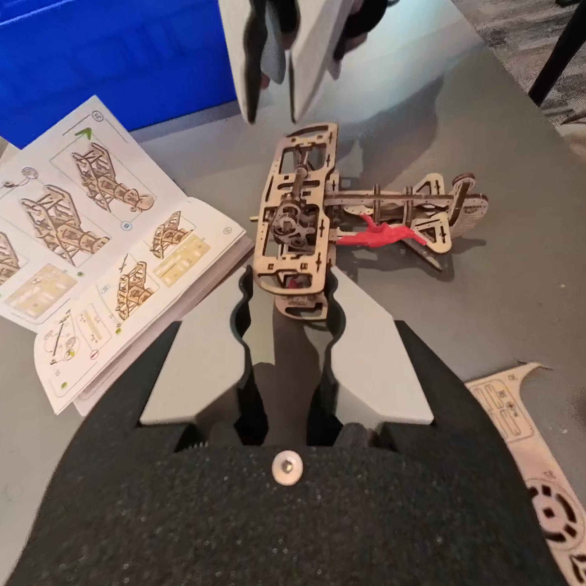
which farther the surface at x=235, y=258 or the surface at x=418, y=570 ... surface at x=235, y=258
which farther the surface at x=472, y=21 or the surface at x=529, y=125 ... surface at x=472, y=21
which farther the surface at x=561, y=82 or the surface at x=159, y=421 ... surface at x=561, y=82
